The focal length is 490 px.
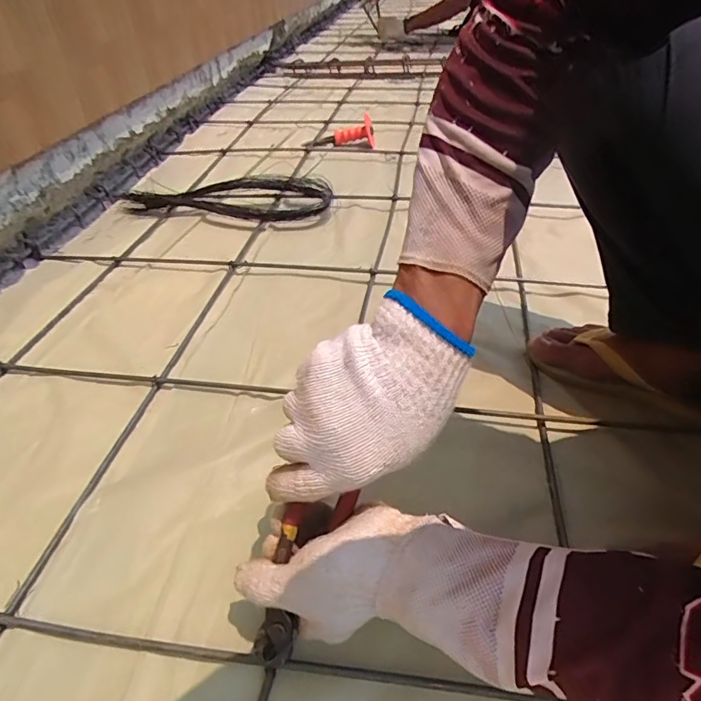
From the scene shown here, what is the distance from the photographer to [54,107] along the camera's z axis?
955 millimetres

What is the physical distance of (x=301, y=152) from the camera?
1.24 m

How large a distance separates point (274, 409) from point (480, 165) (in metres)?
0.38

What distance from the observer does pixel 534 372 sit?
613mm

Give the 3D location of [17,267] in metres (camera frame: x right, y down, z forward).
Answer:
(-0.568, -0.142, 0.867)

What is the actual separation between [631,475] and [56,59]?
3.646 feet

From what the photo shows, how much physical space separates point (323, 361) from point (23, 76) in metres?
0.87

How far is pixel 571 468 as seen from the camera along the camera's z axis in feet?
1.68

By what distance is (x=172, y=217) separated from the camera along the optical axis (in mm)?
1021

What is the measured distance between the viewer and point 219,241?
95.5 centimetres

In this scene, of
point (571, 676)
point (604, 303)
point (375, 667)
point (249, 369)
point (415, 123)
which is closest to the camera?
point (571, 676)

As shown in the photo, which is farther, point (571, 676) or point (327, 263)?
point (327, 263)

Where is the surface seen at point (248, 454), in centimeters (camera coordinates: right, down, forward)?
(-10.6, 10.9, 51.8)

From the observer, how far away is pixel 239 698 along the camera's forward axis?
0.36 metres

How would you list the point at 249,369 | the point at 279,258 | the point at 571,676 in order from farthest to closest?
the point at 279,258 > the point at 249,369 > the point at 571,676

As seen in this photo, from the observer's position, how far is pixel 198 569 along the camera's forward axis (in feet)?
1.43

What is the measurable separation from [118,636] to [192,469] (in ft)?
0.51

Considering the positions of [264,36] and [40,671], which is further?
[264,36]

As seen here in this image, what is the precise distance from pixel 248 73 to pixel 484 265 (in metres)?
1.95

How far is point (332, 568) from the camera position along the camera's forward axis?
302mm

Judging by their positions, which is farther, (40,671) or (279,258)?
(279,258)

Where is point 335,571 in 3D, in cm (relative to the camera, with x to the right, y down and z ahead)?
(-0.9, 13.6, 30.0)

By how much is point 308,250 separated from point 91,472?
0.51 m
